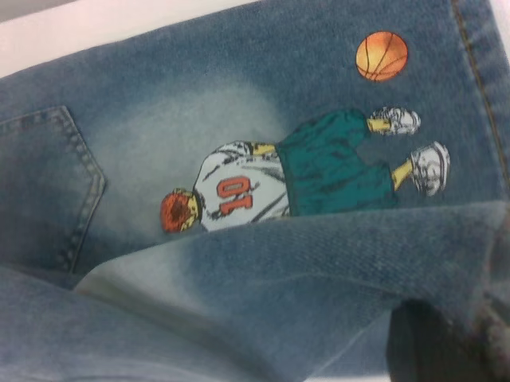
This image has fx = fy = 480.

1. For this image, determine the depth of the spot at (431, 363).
about 3.7 inches
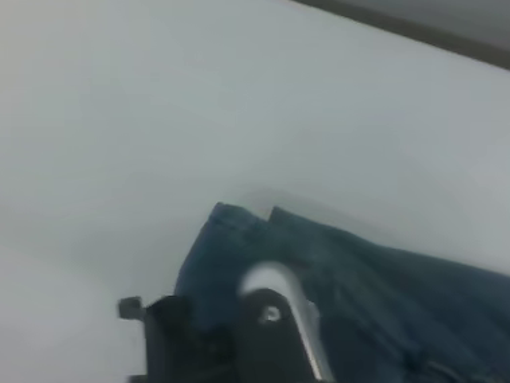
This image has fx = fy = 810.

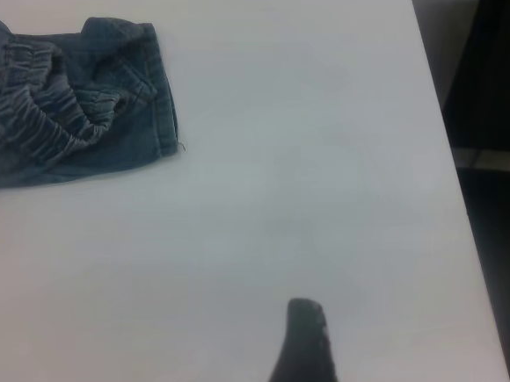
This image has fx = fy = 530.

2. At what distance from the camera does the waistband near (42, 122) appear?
about 17.1 inches
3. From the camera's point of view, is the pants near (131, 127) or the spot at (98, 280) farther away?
the pants near (131, 127)
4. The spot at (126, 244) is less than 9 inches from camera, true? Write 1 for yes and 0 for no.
0
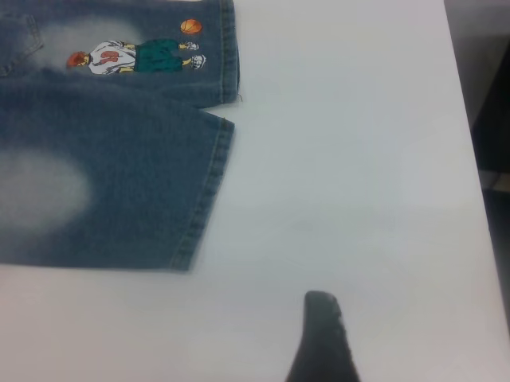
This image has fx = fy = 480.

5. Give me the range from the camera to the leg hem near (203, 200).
about 18.7 inches
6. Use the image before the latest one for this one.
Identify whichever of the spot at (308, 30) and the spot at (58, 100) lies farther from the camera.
the spot at (308, 30)
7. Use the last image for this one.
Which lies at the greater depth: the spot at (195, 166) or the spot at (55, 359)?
the spot at (195, 166)
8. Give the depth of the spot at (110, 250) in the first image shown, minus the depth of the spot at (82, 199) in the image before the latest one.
-6.2 inches
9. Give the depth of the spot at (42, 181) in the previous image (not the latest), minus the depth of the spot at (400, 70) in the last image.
-3.6 inches
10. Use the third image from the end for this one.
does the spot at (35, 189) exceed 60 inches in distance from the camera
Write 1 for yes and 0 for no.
0
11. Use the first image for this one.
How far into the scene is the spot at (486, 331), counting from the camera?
about 4.6 inches
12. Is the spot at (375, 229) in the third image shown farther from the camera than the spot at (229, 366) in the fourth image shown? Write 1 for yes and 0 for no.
1
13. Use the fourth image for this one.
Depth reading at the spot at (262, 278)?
about 17.1 inches
